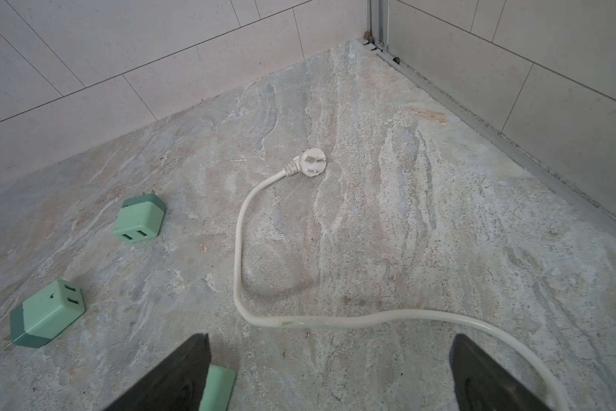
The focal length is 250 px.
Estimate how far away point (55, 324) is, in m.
0.237
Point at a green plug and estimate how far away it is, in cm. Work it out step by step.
Position in the image: (143, 209)
Opposite edges: (120, 211), (161, 224)
Span in pixels = sqrt((161 - 120)**2 + (224 - 211)**2) = 43 px
True span ~ 4.8 cm
Distance from the camera = focal length * true span / span in pixels = 250 * 4.8 / 43 = 27.9 cm
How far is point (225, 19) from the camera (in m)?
0.415
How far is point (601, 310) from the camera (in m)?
0.178
